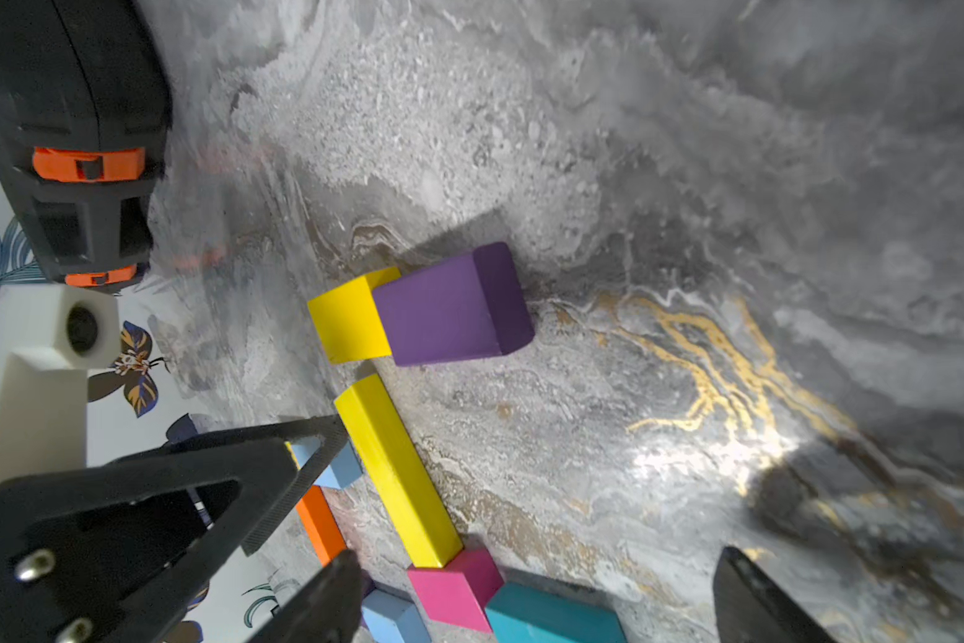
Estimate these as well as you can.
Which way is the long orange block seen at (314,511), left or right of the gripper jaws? Left
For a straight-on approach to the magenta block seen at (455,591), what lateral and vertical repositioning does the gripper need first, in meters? Left by 0.040m and down by 0.093m
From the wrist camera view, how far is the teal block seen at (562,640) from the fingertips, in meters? 0.071m
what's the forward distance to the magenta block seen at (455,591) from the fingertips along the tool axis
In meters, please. 0.058m
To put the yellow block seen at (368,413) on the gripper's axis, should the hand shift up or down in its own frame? Down
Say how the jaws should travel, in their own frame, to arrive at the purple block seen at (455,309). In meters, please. Left by 0.028m, up by 0.038m and forward by 0.055m
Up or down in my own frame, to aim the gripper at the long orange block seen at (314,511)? Down
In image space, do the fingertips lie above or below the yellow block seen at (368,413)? Below
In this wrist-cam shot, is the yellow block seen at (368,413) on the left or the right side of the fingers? Left
